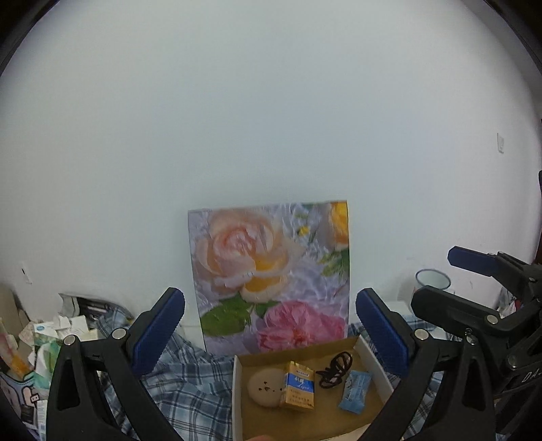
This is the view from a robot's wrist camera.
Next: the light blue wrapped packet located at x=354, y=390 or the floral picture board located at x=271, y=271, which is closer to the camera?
The light blue wrapped packet.
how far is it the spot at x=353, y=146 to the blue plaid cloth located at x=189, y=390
57.3 cm.
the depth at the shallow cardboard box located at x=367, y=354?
29.7 cm.
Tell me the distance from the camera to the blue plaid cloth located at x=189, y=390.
26.6 cm.
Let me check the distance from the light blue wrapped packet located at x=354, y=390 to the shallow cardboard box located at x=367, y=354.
8.4 cm.
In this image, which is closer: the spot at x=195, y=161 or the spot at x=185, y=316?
The spot at x=195, y=161.
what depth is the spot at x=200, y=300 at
36.6 cm.
